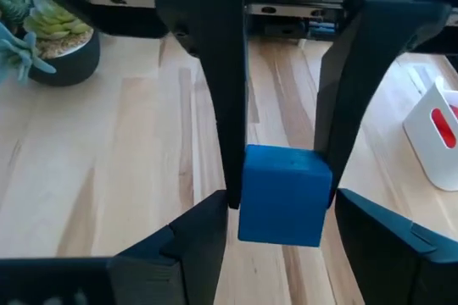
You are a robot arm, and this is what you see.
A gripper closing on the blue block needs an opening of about 3.1 cm.
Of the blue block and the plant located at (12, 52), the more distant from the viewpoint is the plant.
